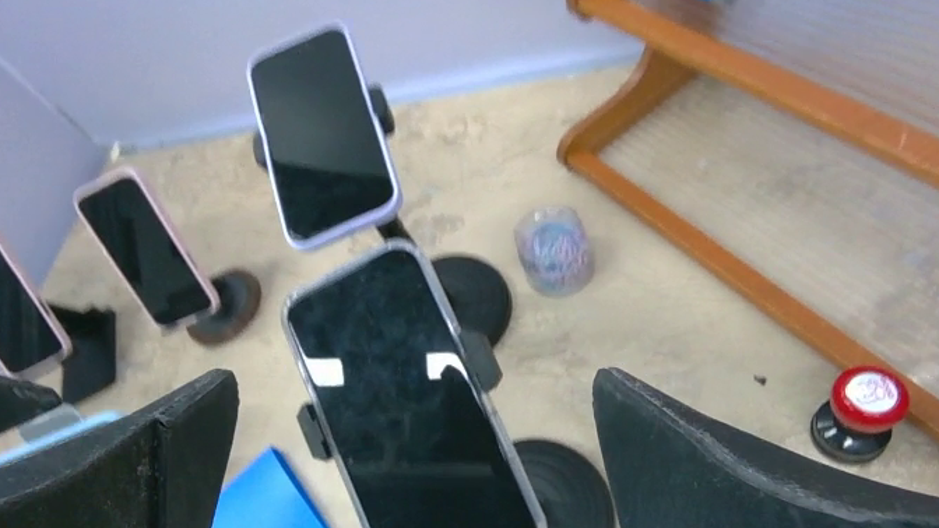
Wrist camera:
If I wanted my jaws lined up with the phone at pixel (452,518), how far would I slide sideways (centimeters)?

right: 1.5

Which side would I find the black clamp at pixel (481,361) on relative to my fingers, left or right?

right

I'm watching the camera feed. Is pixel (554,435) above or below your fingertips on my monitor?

below

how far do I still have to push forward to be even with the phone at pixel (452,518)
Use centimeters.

1.3

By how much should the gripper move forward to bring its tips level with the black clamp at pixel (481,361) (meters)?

0.066

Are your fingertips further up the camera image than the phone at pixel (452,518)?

yes

